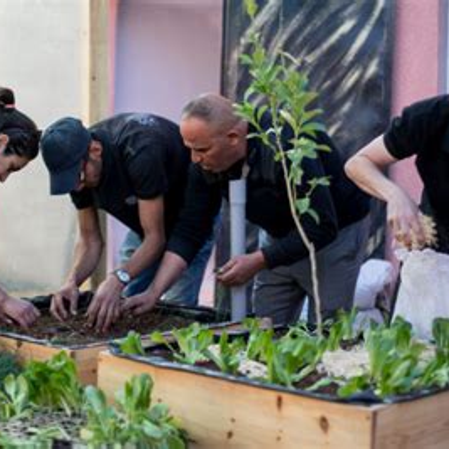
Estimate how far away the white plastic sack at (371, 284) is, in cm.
448.6
